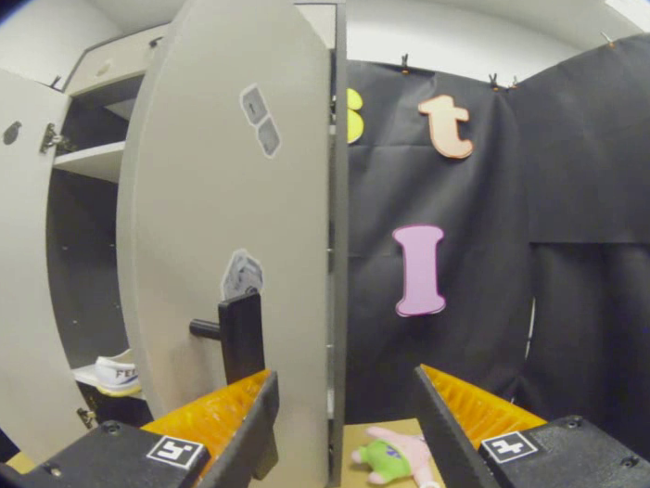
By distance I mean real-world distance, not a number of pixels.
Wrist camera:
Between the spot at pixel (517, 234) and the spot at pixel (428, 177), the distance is 395 millimetres.
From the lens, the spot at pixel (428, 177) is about 895 millimetres away.
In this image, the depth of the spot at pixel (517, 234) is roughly 882 millimetres.
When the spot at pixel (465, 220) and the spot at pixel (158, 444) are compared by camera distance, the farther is the spot at pixel (465, 220).
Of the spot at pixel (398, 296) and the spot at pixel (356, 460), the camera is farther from the spot at pixel (398, 296).
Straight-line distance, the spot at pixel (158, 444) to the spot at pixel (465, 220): 987 millimetres.
